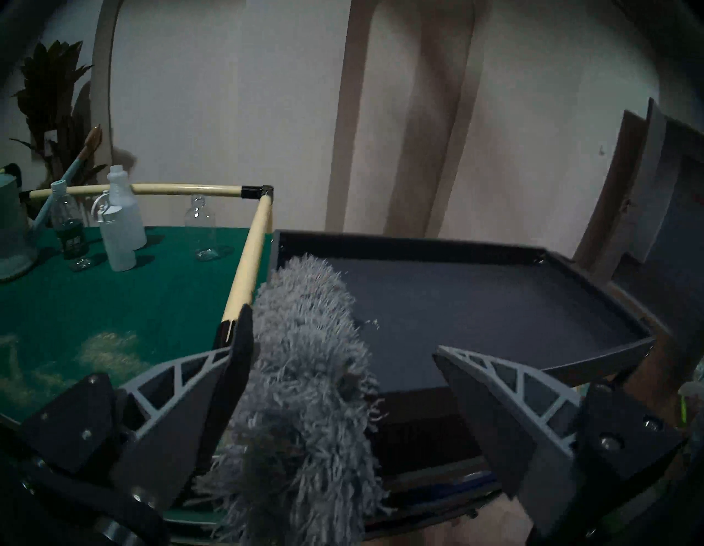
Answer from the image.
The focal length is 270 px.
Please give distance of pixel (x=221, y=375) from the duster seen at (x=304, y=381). Approximately 0.096 m
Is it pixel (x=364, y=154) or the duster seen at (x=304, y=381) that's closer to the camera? The duster seen at (x=304, y=381)
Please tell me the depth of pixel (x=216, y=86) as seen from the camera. Approximately 1.289 m
